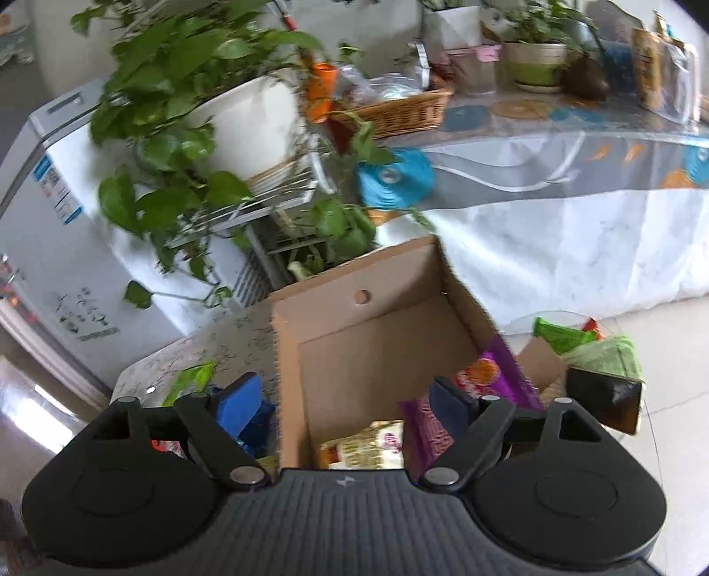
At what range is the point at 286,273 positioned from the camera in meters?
0.808

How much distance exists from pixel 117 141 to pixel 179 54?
244 millimetres

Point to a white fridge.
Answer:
(53, 213)

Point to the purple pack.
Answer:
(483, 386)

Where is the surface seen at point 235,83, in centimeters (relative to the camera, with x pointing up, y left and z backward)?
(28.1, 13.9, -33.7)

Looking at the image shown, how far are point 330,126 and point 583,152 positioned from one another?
1.276 feet

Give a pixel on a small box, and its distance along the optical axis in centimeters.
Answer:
(607, 399), 33.4 centimeters

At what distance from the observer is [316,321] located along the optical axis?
37.6 centimetres

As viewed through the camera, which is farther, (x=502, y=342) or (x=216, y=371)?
(x=216, y=371)

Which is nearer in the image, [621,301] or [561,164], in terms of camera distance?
[561,164]

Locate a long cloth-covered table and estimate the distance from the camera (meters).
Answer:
[554, 191], 0.395 meters

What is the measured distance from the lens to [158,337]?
53.6 centimetres

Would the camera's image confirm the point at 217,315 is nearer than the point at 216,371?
No

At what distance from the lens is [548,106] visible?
40.7 cm

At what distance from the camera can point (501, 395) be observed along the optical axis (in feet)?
0.709

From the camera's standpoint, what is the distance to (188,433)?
0.073 metres

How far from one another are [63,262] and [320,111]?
505mm

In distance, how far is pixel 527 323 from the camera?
578 millimetres

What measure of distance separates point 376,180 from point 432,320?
0.216 meters

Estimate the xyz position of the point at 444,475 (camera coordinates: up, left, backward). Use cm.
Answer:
(-3.4, -1.9, -5.6)

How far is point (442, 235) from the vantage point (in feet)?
1.594

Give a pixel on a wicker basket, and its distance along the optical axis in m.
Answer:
[399, 111], 0.419 m
